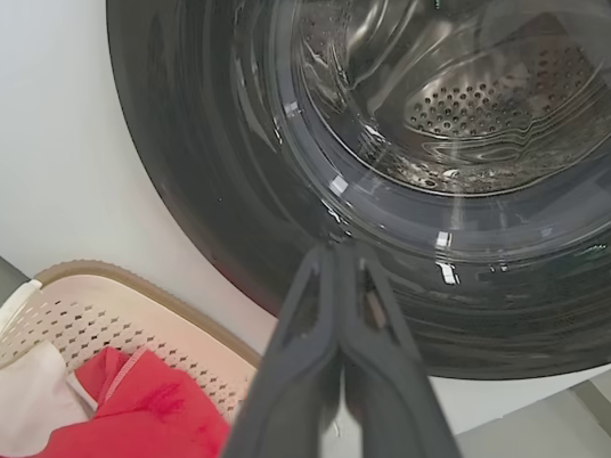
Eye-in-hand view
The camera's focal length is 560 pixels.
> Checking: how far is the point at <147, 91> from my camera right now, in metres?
Close to 0.354 m.
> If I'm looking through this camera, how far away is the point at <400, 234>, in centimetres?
About 42.7 cm from the camera.
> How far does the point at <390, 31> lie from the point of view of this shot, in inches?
Roughly 14.4 in.
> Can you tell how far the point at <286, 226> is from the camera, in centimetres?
39.8 cm.
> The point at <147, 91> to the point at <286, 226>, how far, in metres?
I'd say 0.129 m.
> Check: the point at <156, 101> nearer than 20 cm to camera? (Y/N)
N.
